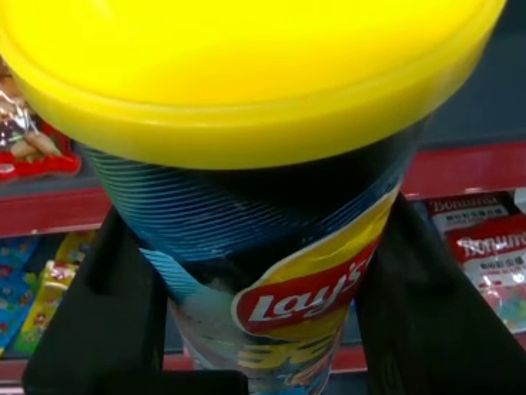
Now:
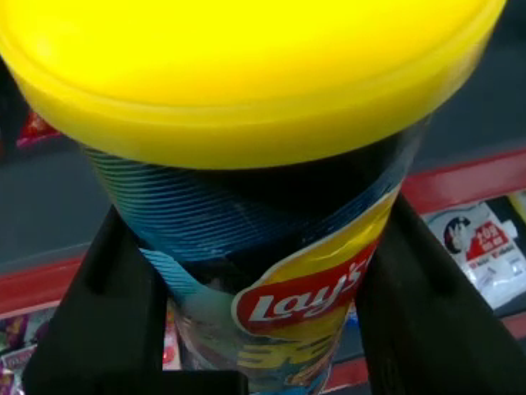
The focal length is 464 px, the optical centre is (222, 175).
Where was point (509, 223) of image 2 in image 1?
out of view
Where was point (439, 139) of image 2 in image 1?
out of view
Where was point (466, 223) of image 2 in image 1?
out of view
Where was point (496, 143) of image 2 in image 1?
out of view
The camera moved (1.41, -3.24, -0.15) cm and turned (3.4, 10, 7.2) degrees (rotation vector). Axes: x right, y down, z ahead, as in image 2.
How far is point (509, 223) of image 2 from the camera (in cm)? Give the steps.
In image 1: out of view, so can't triangulate
Depth ≈ 78.9 cm
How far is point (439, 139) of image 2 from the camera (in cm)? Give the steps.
In image 1: out of view, so can't triangulate
Depth ≈ 42.3 cm
